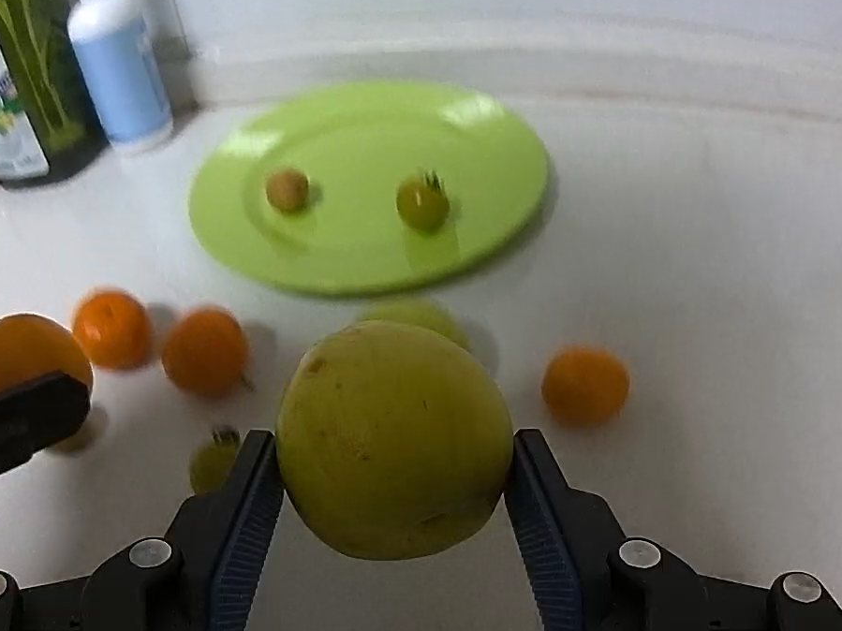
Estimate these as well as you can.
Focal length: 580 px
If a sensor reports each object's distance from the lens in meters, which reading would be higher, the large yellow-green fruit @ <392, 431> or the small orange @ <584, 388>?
the small orange
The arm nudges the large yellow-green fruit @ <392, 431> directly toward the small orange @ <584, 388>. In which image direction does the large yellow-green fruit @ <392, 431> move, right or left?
right
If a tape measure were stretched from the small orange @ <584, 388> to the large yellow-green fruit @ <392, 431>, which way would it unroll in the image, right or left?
left
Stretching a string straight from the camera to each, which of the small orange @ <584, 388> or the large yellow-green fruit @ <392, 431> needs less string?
the large yellow-green fruit
